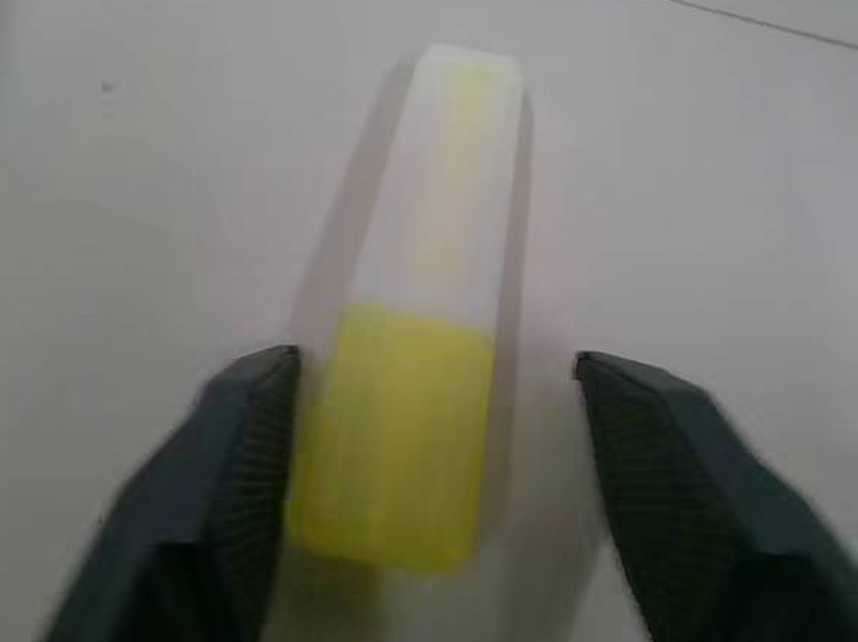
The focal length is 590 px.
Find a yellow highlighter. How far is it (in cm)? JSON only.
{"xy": [390, 456], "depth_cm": 8.2}
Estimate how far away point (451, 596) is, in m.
0.088
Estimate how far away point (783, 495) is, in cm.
6.2
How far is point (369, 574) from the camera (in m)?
0.090
